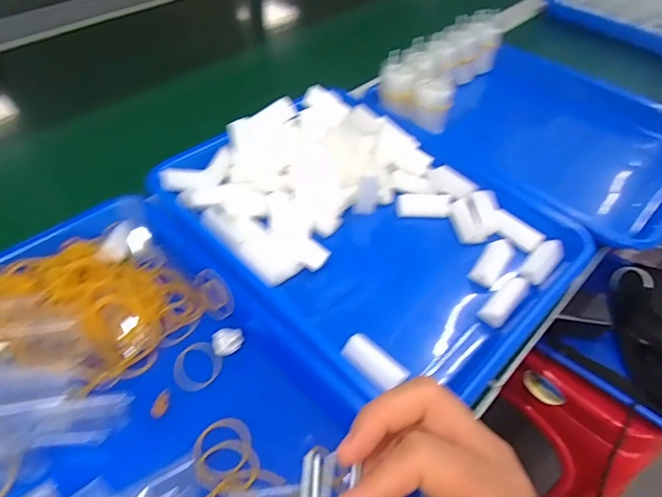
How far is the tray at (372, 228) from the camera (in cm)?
40.3
